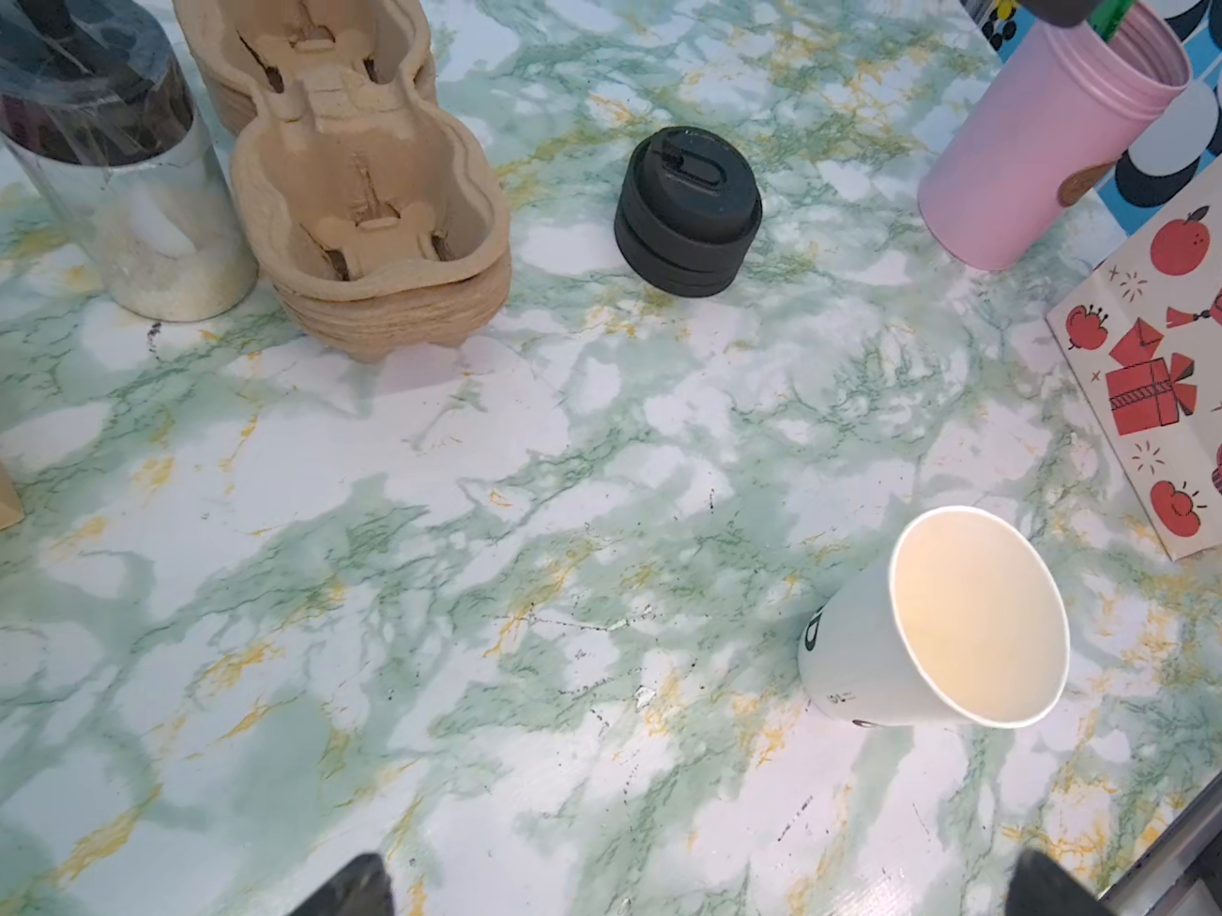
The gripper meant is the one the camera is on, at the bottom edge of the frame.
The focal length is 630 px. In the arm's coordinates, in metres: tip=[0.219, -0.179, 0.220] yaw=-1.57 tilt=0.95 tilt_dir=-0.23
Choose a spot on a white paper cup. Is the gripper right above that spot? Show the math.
White paper cup: pixel (941, 635)
Spot straight below the gripper: (538, 859)
Gap right in the picture ≈ 0.192 m
Gap up in the picture ≈ 0.097 m
Picture right, in the arm's axes = (cos(yaw), sin(yaw)) = (cos(-1.57), sin(-1.57)) = (0.001, -1.000)
Picture up, in the arm's axes = (-sin(yaw), cos(yaw)) = (1.000, 0.001)
Move = gap right × picture right + gap up × picture up = 0.192 × (0.001, -1.000) + 0.097 × (1.000, 0.001) = (0.097, -0.192) m
Goal = tip + move = (0.219, -0.179) + (0.097, -0.192) = (0.316, -0.371) m
Length of the move = √(0.097² + (-0.192)²) = 0.215 m
Lined up (within 0.02 m)? 0.215 ≥ 0.02, so no
